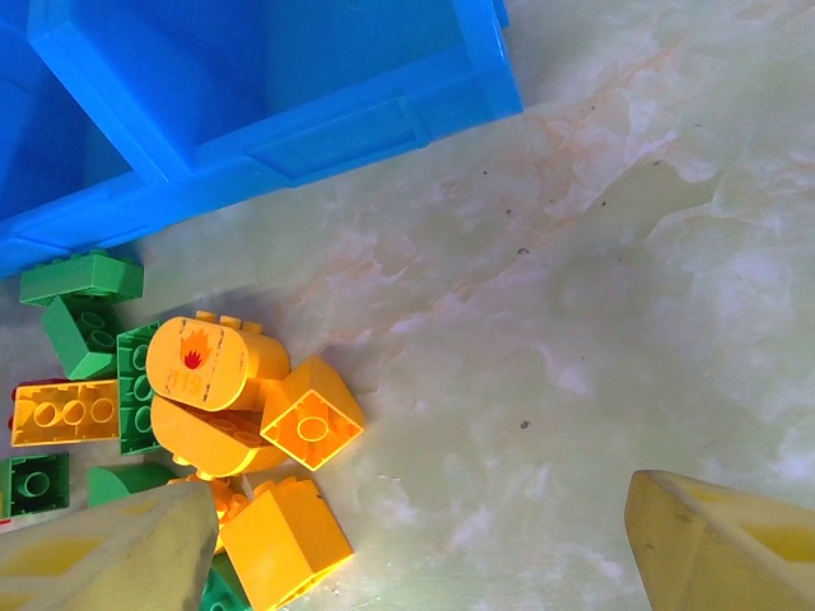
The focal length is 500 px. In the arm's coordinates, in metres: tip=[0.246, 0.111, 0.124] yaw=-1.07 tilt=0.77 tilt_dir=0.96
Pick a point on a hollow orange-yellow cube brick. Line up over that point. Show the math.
Hollow orange-yellow cube brick: pixel (284, 544)
Going straight down, the gripper lands at: (534, 460)
Error right in the picture: about -0.093 m
Error up in the picture: about -0.030 m
Picture right, in the arm's axes = (cos(yaw), sin(yaw)) = (cos(-1.07), sin(-1.07)) = (0.480, -0.877)
Picture up, in the arm's axes = (-sin(yaw), cos(yaw)) = (0.877, 0.480)
Move = error right * picture right + error up * picture up = -0.093 * (0.480, -0.877) + (-0.030) * (0.877, 0.480) = (-0.071, 0.067) m
Target = tip + move = (0.246, 0.111) + (-0.071, 0.067) = (0.175, 0.178) m
Distance to move = sqrt((-0.071)^2 + 0.067^2) = 0.098 m
Lined up before the move (within 0.02 m)? 0.098 >= 0.02, so no
